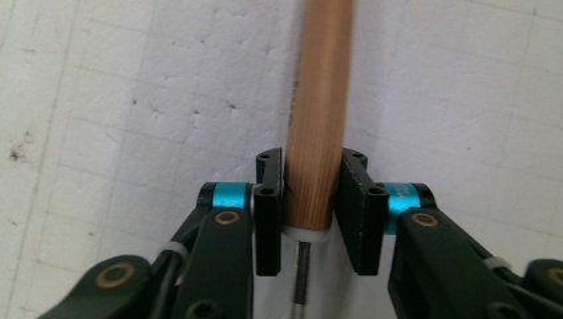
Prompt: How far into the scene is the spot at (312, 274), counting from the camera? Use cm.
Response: 11.1 cm

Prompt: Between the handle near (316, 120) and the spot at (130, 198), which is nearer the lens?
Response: the handle near (316, 120)

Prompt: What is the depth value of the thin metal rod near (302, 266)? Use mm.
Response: 83 mm

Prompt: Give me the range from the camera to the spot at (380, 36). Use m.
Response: 0.110 m

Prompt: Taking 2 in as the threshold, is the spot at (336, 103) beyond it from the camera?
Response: yep

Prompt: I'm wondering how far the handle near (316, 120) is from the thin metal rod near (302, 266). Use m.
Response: 0.042 m

